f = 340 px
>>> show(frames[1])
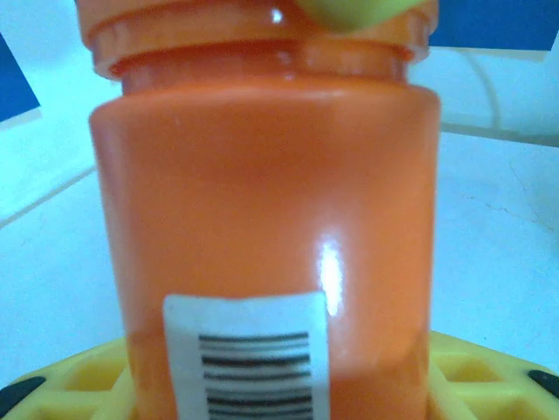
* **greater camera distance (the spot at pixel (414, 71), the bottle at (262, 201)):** the spot at pixel (414, 71)
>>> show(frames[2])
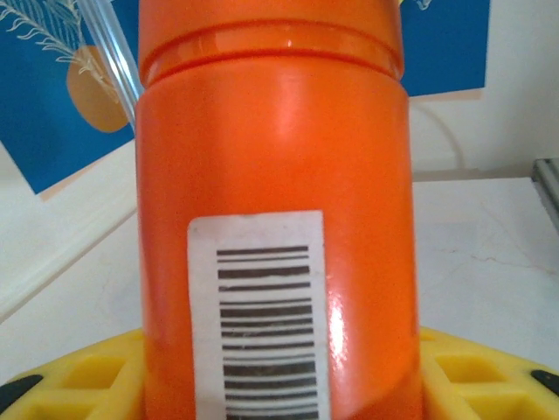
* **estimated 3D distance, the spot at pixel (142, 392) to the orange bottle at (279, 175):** 47 mm
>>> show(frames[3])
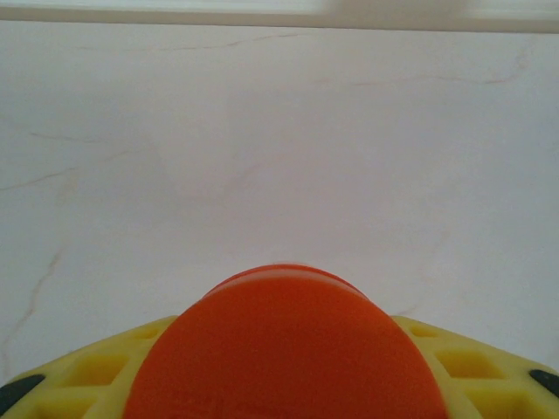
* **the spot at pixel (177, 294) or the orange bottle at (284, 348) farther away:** the spot at pixel (177, 294)
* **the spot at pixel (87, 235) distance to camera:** 256 mm
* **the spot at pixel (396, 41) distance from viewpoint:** 352 mm
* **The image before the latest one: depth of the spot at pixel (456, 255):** 402 mm
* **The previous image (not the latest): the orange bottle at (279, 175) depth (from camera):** 54 mm
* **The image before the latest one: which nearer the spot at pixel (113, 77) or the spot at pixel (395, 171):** the spot at pixel (395, 171)
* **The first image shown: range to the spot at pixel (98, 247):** 450 mm
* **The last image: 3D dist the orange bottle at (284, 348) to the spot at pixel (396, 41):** 371 mm
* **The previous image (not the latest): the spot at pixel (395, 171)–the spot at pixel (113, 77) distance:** 776 mm
